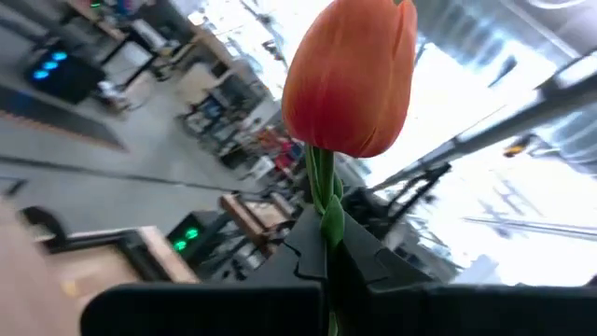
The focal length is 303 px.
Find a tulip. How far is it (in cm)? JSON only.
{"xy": [352, 79], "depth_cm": 7.8}
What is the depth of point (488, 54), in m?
2.109
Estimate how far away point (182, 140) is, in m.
5.367
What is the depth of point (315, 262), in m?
0.067
